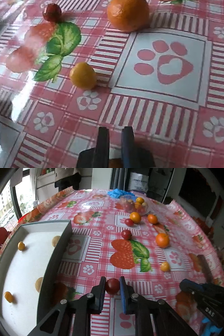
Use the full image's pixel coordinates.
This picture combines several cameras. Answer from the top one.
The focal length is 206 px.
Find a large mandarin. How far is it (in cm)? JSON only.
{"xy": [128, 11], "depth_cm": 17.0}
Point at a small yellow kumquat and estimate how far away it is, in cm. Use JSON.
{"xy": [82, 74], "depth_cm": 15.6}
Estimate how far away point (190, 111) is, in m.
0.136
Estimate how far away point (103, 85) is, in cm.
16.5
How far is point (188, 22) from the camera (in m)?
0.184
